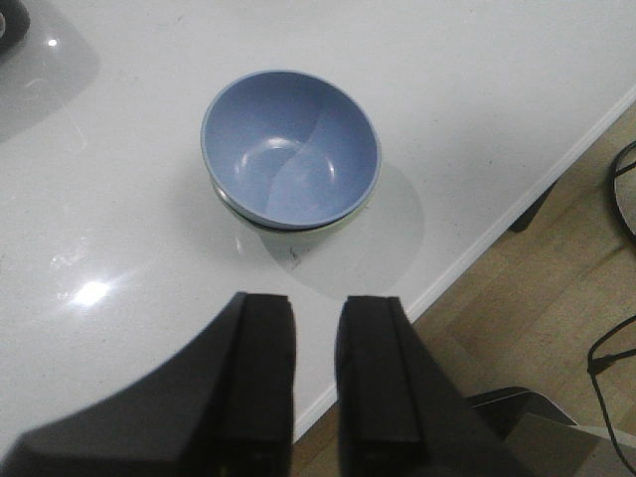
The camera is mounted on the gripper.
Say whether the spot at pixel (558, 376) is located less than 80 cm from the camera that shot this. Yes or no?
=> No
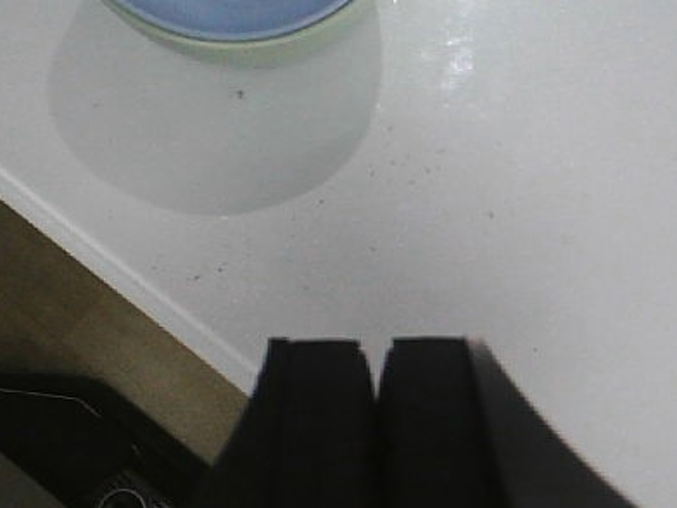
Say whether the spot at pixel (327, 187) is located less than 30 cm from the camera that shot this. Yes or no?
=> No
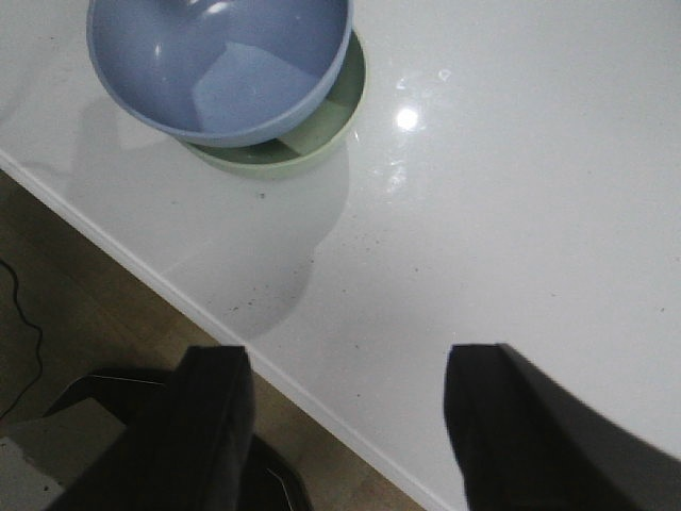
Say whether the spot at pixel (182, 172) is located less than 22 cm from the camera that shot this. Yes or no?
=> No
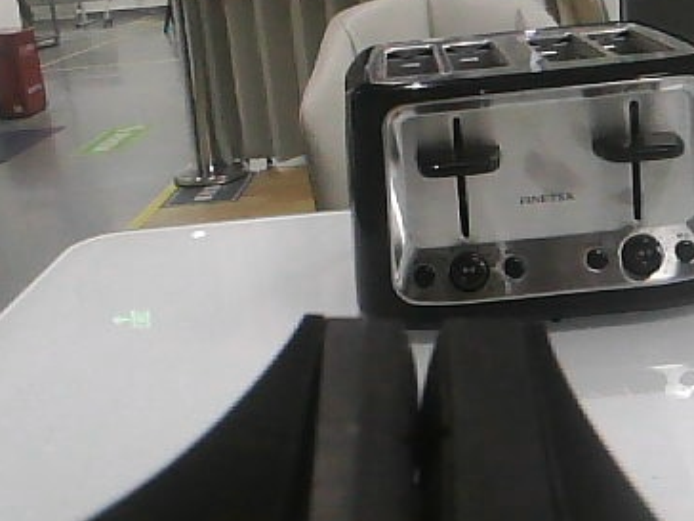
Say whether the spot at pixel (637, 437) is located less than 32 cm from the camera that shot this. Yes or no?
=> No
